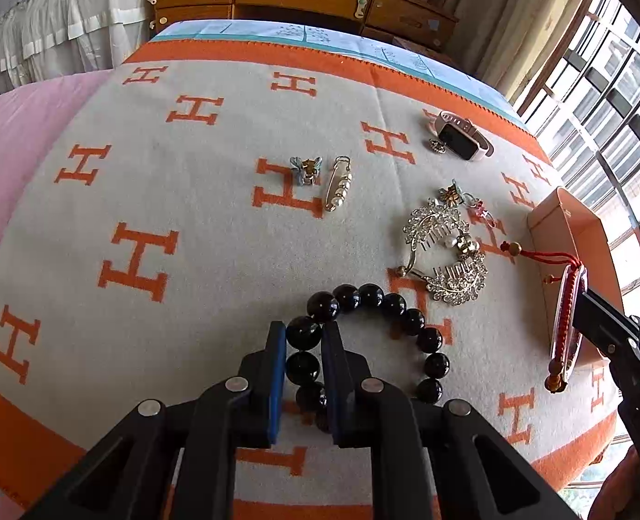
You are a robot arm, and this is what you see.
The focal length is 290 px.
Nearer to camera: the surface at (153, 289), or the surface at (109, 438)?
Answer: surface at (109, 438)
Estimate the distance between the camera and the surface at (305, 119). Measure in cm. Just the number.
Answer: 22.5
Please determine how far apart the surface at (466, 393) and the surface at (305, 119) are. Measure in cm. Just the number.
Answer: 24.2
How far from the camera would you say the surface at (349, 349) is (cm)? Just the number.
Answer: 14.6
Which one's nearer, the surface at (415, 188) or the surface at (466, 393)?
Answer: surface at (466, 393)
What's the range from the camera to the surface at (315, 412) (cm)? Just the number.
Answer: 12.2
